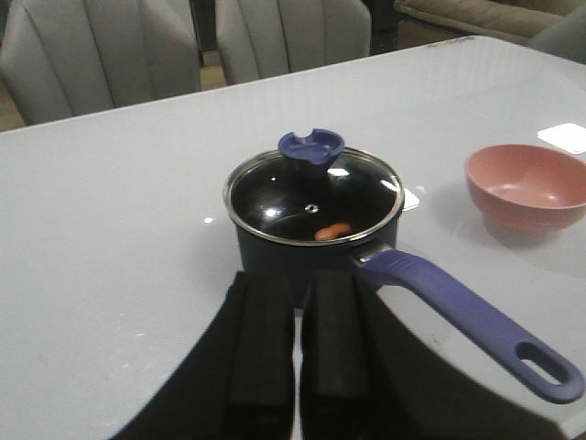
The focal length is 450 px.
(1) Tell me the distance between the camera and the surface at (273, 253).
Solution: 15.2 inches
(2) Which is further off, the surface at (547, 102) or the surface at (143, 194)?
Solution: The surface at (547, 102)
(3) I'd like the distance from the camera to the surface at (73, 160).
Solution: 27.1 inches
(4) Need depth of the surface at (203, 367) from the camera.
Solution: 3.0 inches
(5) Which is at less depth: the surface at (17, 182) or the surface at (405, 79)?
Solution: The surface at (17, 182)
